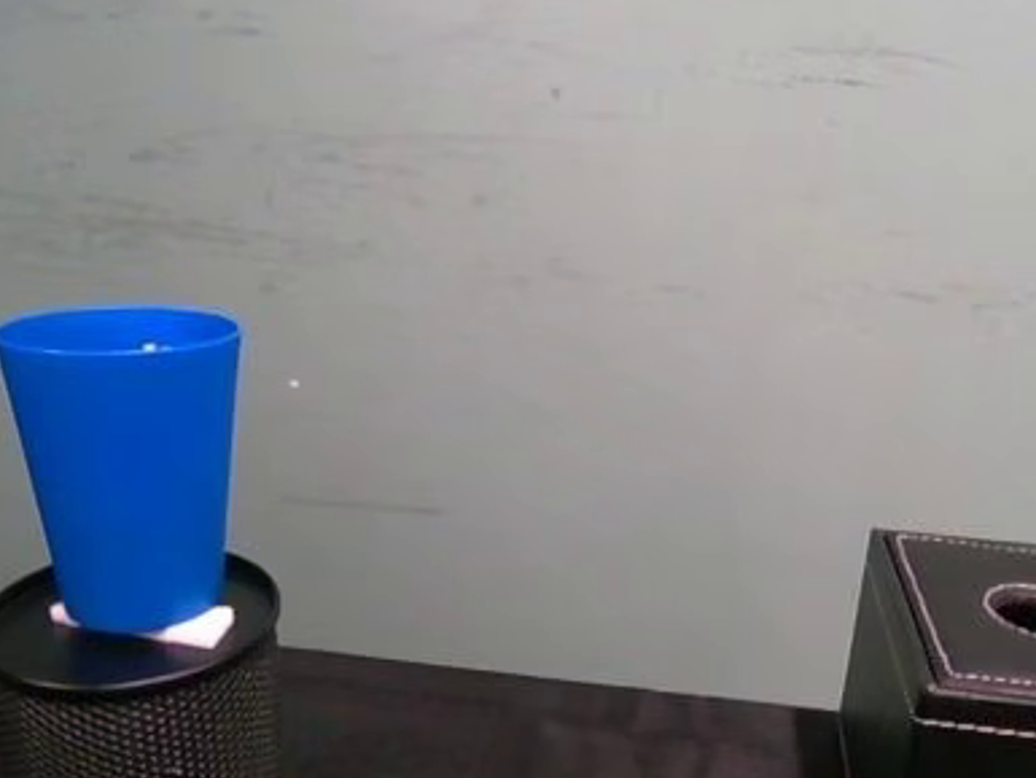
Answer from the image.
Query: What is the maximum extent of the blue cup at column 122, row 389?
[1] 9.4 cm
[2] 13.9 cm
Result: 1
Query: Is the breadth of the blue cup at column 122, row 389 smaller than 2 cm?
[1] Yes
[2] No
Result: 2
